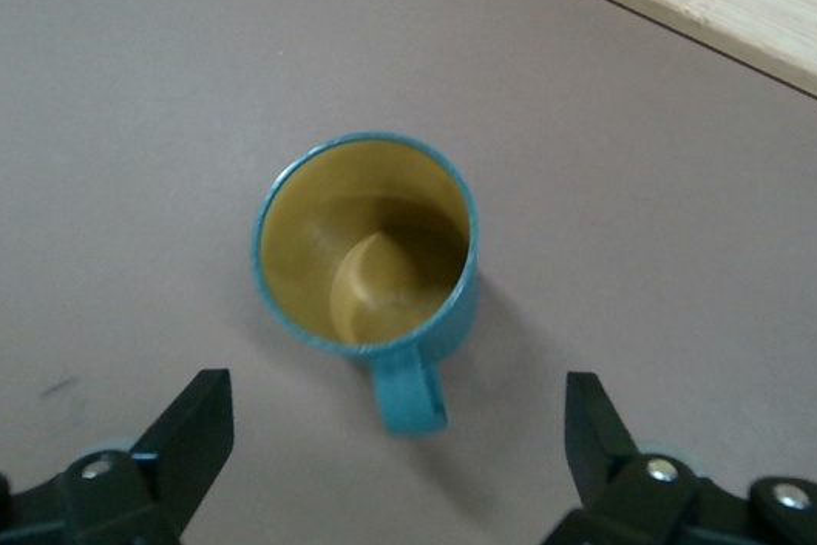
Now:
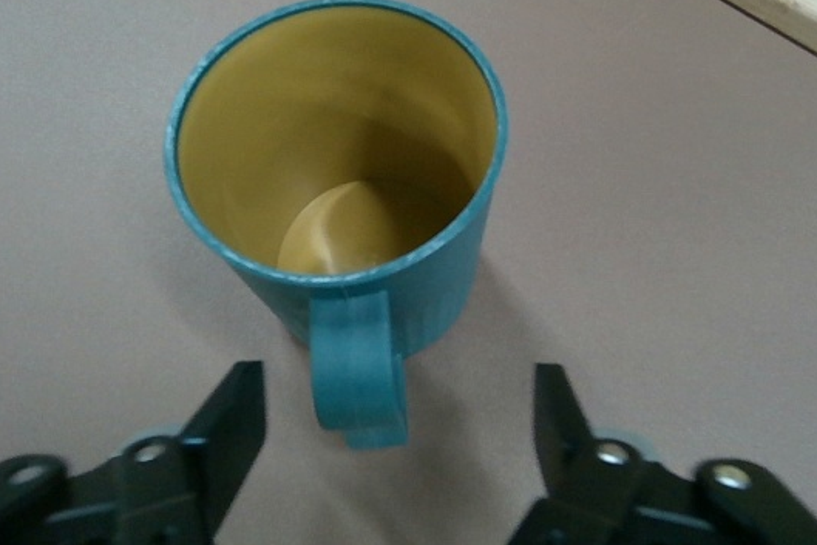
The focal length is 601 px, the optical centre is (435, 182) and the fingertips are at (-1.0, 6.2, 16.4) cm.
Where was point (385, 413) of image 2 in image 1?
[430, 423]
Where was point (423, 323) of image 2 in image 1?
[445, 344]
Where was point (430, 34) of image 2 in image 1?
[412, 151]
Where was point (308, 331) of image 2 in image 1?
[368, 373]
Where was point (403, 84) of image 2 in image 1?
[399, 177]
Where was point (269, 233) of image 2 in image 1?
[320, 290]
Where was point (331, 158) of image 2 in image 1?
[355, 226]
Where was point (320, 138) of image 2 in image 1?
[345, 216]
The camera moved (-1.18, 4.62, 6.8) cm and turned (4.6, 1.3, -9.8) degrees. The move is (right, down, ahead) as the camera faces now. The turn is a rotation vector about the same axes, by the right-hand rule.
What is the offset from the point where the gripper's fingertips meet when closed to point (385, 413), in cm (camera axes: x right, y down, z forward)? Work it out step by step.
In image 1: (430, 423)
Lens distortion: small
With the camera's turn undone = (430, 423) rotated by (-4.6, -1.3, 9.8) degrees = (369, 475)
Parallax in y = 475 - 413 = 62 px
Pixels from centre = 475 - 182 = 293 px
Depth = (focal length * move down - pixels from centre * move ahead) / parallax = (601 * 4.62 - 293 * 6.8) / 62 = (2776.62 - 1992.4) / 62 = 784.22 / 62 = 12.6 cm
Right of the camera = (x - centre x) * depth / focal length = (385 - 435) * 12.6 / 601 = -1.0 cm
Down from the camera = (y - centre y) * depth / focal length = (413 - 182) * 12.6 / 601 = 4.8 cm
Offset = (right, down, depth) - fingertips = (-1.0, 4.8, 12.6) - (-1.0, 6.2, 16.4) = (0.0, -1.4, -3.8) cm
Between the fingers? maybe
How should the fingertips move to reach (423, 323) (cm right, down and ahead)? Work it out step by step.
In image 1: (445, 344)
Lens distortion: small
With the camera's turn undone = (445, 344) rotated by (-4.6, -1.3, 9.8) degrees = (399, 395)
Parallax in y = 395 - 323 = 72 px
Pixels from centre = 395 - 182 = 213 px
Depth = (focal length * move down - pixels from centre * move ahead) / parallax = (601 * 4.62 - 213 * 6.8) / 72 = (2776.62 - 1448.4) / 72 = 1328.22 / 72 = 18.4 cm
Right of the camera = (x - centre x) * depth / focal length = (423 - 435) * 18.4 / 601 = -0.4 cm
Down from the camera = (y - centre y) * depth / focal length = (323 - 182) * 18.4 / 601 = 4.3 cm
Offset = (right, down, depth) - fingertips = (-0.4, 4.3, 18.4) - (-1.0, 6.2, 16.4) = (0.6, -1.9, 2.0) cm
Between the fingers? no
